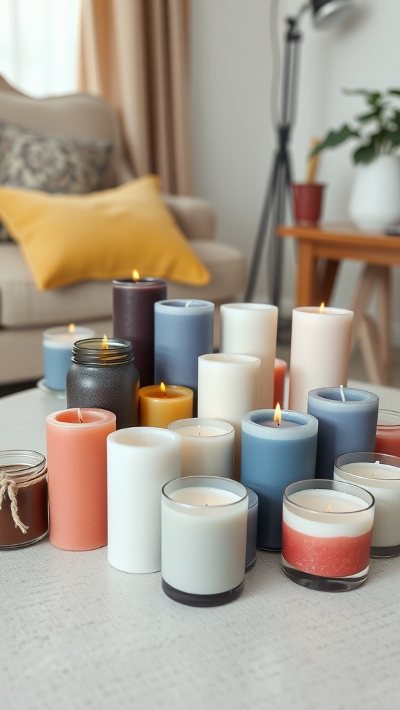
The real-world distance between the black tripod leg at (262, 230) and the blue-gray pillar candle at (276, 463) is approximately 2.73 m.
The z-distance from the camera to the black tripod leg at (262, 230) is 3.70 m.
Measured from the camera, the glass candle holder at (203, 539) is 0.93 m away.
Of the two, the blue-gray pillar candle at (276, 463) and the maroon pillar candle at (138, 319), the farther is the maroon pillar candle.
